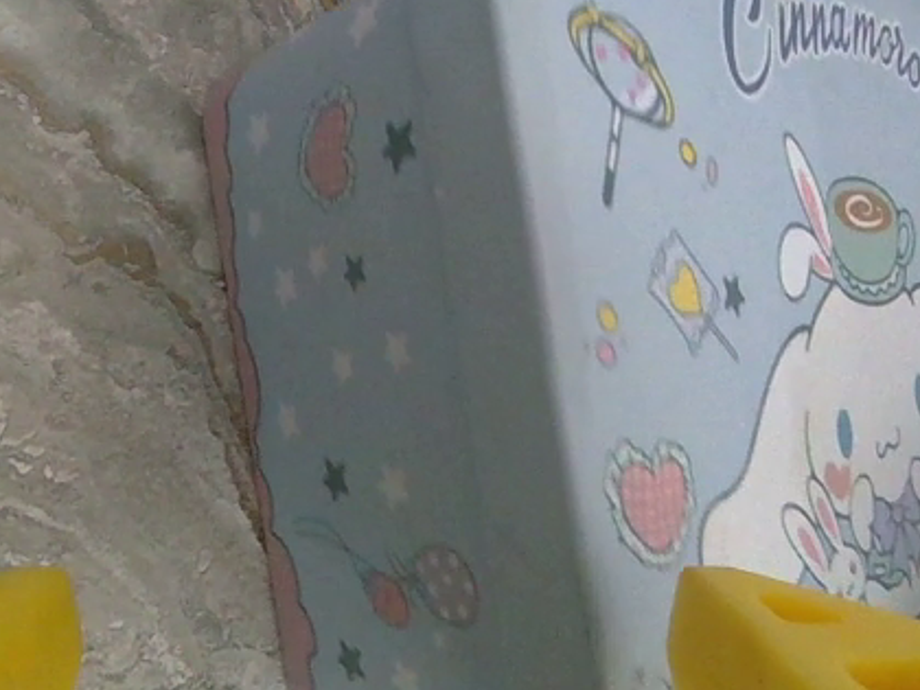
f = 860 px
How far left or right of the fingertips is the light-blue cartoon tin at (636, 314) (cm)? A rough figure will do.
3 right

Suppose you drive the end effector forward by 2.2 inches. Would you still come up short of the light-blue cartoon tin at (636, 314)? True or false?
False

